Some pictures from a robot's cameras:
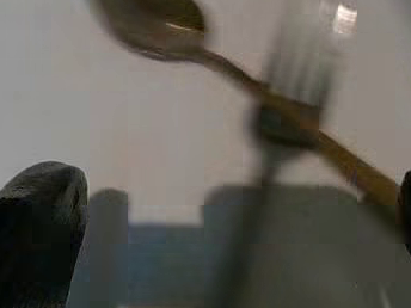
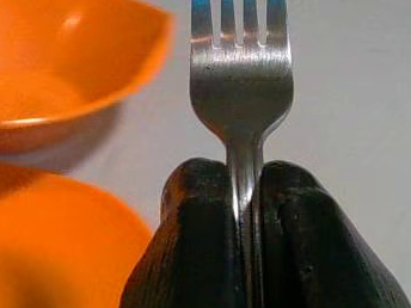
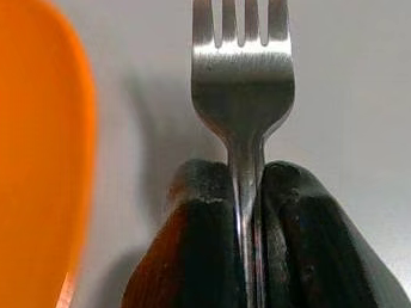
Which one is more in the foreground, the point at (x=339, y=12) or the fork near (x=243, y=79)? fork near (x=243, y=79)
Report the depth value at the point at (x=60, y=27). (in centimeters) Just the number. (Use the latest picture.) 15.6
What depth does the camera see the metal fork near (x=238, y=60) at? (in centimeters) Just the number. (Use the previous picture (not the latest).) 11.6
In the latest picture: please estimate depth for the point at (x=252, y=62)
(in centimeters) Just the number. 11.5
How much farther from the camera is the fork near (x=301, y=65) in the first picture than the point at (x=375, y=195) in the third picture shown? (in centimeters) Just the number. 4.2
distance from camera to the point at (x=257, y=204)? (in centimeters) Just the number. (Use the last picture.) 9.2
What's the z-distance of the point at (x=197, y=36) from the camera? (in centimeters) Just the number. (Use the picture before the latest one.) 11.9
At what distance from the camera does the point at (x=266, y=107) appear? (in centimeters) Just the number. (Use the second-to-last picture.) 11.0
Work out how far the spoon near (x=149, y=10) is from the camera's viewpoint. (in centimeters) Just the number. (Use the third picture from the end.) 17.6
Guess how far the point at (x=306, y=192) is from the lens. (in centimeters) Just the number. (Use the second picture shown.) 7.9
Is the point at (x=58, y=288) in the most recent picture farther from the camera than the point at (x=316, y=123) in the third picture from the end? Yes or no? No.
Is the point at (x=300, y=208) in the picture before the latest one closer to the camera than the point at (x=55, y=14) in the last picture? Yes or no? Yes.
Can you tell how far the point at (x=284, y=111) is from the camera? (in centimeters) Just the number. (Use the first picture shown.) 15.1
